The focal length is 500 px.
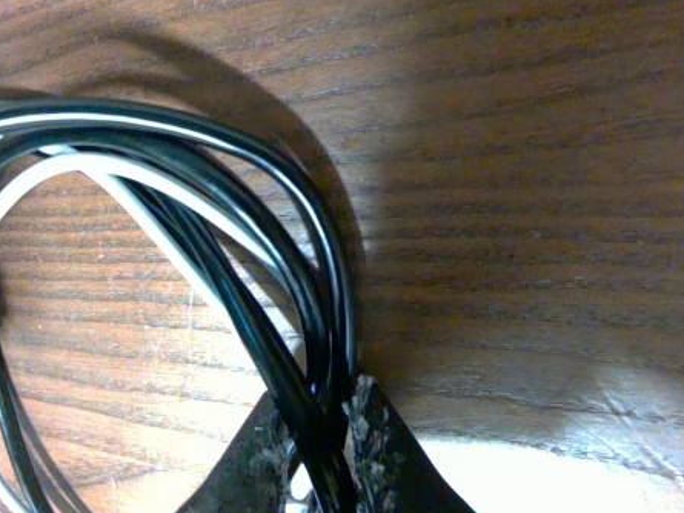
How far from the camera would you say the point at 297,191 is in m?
0.084

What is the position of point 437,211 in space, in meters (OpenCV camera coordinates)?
(0.015, -0.007, 0.081)

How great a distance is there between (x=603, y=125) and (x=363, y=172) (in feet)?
0.115

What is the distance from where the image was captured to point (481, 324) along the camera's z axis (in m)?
0.085

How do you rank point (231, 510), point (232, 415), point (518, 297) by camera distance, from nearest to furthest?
1. point (231, 510)
2. point (518, 297)
3. point (232, 415)

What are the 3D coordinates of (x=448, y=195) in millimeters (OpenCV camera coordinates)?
(17, -10, 80)

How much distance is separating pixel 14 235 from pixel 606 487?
134mm

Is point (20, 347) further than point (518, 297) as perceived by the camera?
Yes

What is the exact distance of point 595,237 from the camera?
7.5 centimetres

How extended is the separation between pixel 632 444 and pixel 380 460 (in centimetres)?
4.4

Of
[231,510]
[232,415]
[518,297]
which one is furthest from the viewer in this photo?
[232,415]

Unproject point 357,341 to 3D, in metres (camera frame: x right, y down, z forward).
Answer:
(0.003, 0.016, 0.091)

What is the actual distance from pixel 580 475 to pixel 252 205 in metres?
0.073

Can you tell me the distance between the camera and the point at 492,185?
0.077 metres

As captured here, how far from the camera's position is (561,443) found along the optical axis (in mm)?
87

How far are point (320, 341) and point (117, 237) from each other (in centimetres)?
5.1

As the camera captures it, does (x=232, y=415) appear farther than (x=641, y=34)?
Yes

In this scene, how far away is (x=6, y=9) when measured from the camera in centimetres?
9.5

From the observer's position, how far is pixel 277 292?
94 millimetres

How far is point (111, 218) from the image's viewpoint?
103 mm

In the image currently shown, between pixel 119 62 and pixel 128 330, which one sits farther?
pixel 128 330

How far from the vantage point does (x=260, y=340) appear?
89mm

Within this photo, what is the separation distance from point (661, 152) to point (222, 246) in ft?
0.236
